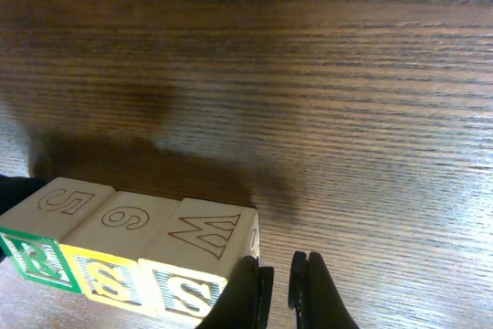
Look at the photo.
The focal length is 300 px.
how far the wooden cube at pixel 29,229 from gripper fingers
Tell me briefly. From the fingertips, the distance to the wooden cube at pixel 29,229 comes to 8.0 centimeters.
